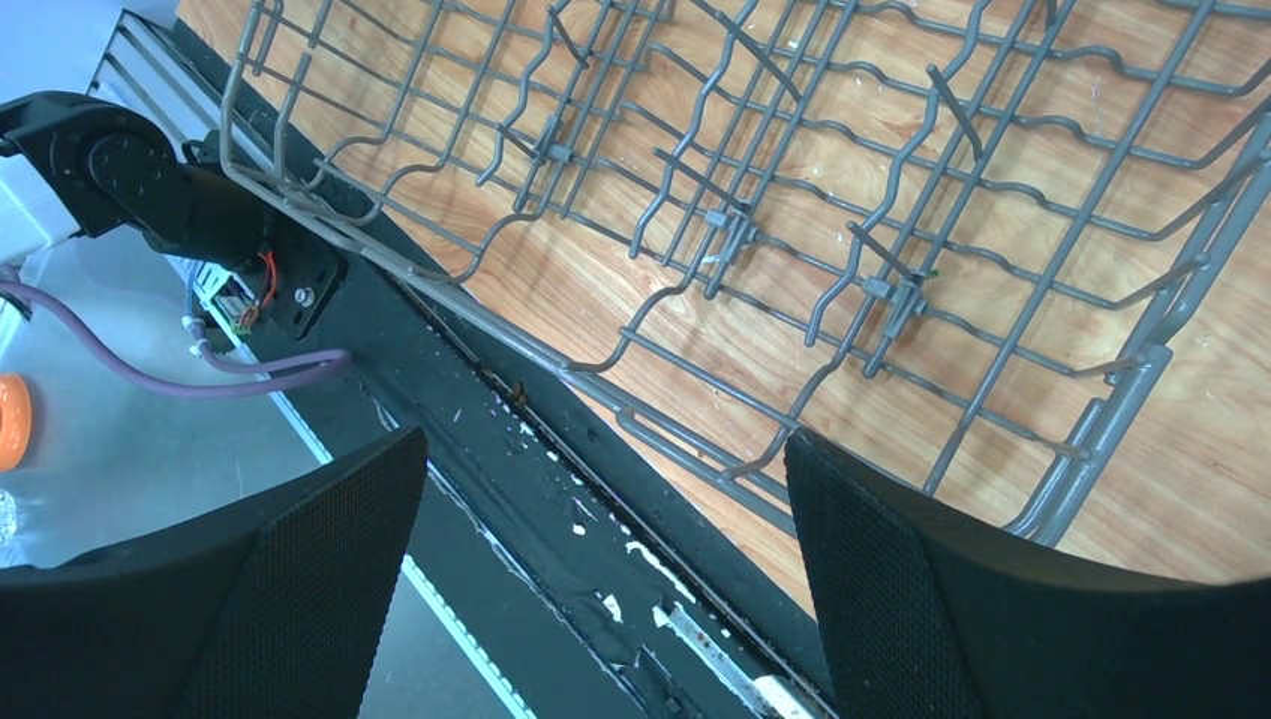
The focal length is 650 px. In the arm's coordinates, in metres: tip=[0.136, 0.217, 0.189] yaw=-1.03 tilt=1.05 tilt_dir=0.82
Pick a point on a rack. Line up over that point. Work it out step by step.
Rack: pixel (531, 101)
Going straight down, the gripper lands at: (779, 436)
Offset right in the picture ≈ -0.142 m
Offset up in the picture ≈ 0.198 m
Picture right, in the arm's axes = (cos(yaw), sin(yaw)) = (cos(-1.03), sin(-1.03)) = (0.515, -0.857)
Picture up, in the arm's axes = (-sin(yaw), cos(yaw)) = (0.857, 0.515)
Move = offset right × picture right + offset up × picture up = -0.142 × (0.515, -0.857) + 0.198 × (0.857, 0.515) = (0.097, 0.224) m
Goal = tip + move = (0.136, 0.217) + (0.097, 0.224) = (0.233, 0.441) m
Distance to move = √(0.097² + 0.224²) = 0.244 m
Lined up to begin with (within 0.02 m)? 0.244 ≥ 0.02, so no
